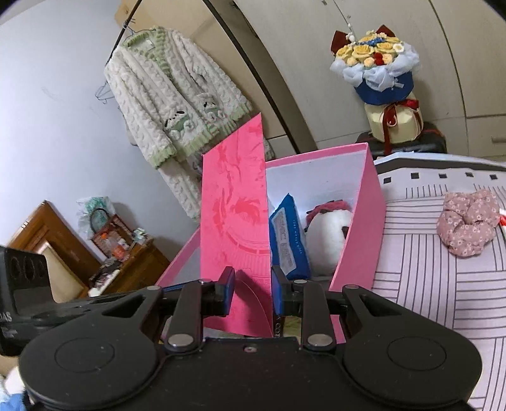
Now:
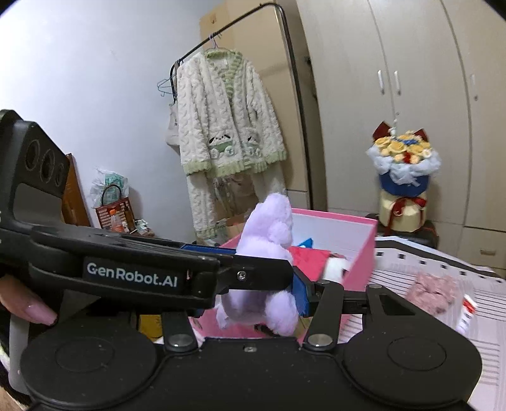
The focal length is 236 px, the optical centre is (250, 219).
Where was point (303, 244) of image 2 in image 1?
[281, 206]
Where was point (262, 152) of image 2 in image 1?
[225, 112]
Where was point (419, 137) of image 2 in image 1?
[383, 33]
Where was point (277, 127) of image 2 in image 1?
[229, 81]
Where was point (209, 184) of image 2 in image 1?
[184, 166]
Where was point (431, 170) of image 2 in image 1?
[410, 65]
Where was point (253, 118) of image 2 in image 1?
[201, 83]
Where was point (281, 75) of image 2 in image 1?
[215, 28]
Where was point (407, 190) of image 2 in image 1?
[392, 95]
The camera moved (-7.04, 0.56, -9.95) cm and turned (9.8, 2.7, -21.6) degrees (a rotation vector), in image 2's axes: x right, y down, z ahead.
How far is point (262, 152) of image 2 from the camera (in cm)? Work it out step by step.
Same point in image 1: (225, 112)
Lens distortion: too large to triangulate
Depth by eye ≈ 122.5 cm
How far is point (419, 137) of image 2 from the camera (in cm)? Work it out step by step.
Same point in image 1: (383, 33)
Lens distortion: too large to triangulate
Depth by eye ≈ 62.6 cm
